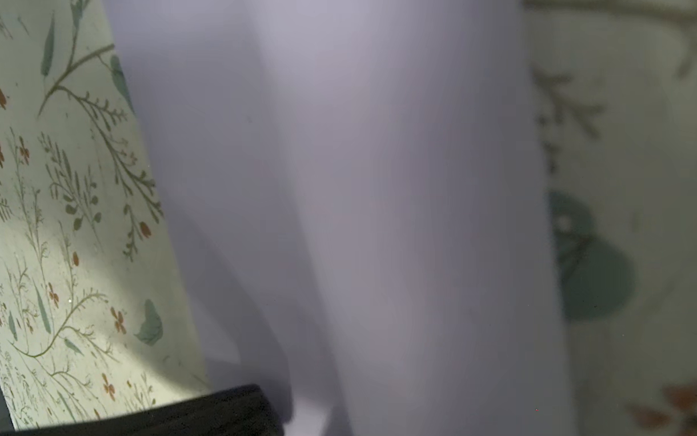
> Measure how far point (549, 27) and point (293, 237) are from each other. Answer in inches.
Around 2.1 in
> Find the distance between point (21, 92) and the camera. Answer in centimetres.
Around 16.4 cm
